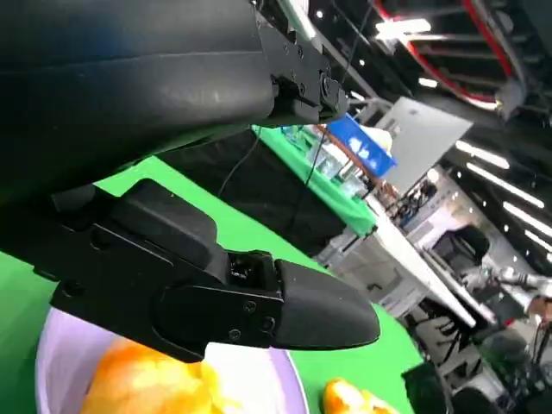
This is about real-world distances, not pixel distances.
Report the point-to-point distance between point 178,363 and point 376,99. ~629 cm
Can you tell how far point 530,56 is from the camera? ~399 cm
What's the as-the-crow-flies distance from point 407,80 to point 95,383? ~665 cm
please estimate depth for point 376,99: ~590 cm
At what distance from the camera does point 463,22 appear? ~464 cm
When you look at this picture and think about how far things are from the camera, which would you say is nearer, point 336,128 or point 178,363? point 178,363
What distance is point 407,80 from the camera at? ~594 cm
